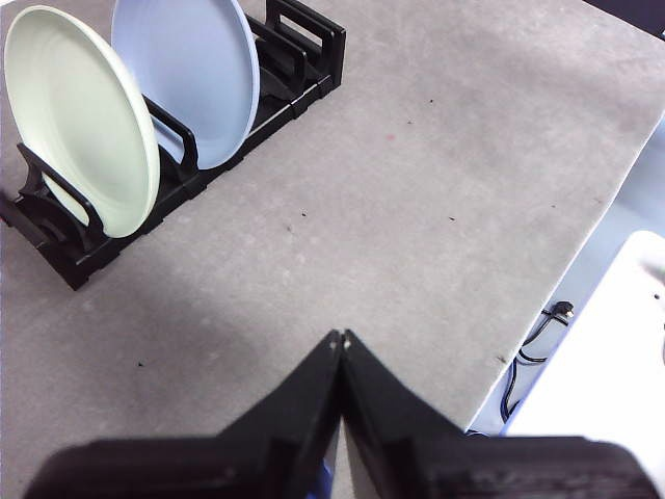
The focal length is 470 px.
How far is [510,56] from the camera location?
2.215ft

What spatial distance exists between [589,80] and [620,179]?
0.576 feet

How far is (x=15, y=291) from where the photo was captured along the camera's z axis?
44.2cm

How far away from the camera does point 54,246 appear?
1.325ft

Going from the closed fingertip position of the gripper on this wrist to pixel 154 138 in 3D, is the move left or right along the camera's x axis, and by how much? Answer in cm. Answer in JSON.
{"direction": "left", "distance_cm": 15.1}

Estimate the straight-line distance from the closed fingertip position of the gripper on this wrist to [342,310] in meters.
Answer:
0.326

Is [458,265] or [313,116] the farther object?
[313,116]

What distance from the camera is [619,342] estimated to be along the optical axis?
46.6cm

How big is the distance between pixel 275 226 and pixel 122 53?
0.789ft

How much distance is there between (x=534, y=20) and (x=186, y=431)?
0.736 metres

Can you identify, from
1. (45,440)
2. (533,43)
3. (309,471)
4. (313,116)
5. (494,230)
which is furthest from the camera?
(533,43)

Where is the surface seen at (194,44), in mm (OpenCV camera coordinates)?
(-142, -201, 463)

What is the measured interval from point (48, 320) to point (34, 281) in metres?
0.046

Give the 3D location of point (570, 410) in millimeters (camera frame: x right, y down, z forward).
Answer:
(208, 145, 429)

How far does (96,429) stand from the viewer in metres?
0.389

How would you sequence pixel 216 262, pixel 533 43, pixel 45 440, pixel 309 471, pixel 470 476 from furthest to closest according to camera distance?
1. pixel 533 43
2. pixel 216 262
3. pixel 45 440
4. pixel 309 471
5. pixel 470 476

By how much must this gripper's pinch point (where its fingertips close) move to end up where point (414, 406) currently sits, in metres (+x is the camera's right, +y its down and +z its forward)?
(0.014, 0.002, -0.045)

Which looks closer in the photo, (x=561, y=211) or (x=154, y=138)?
(x=154, y=138)

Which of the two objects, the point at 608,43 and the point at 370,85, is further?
the point at 608,43

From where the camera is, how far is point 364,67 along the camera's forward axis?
639 mm

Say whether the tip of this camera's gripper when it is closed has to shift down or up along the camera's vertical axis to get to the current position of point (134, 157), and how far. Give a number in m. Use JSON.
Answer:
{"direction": "up", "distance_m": 0.108}

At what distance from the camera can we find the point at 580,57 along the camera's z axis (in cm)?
68.7

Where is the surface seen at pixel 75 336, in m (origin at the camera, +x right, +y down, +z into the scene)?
(-0.238, 0.077, 0.426)

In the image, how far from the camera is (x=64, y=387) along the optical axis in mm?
404

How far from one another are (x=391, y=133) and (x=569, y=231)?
0.235 m

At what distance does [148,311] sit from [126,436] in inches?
4.31

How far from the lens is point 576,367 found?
451 millimetres
